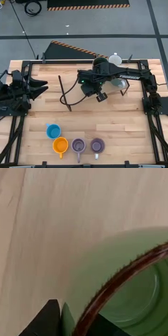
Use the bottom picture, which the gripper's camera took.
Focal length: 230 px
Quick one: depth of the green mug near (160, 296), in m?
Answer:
Around 0.164 metres
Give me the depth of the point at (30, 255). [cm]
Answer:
Around 16.8 centimetres
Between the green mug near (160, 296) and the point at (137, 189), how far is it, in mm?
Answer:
Around 81 millimetres
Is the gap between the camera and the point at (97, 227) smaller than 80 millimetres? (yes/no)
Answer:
No
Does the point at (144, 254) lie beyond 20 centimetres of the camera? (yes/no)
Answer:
No
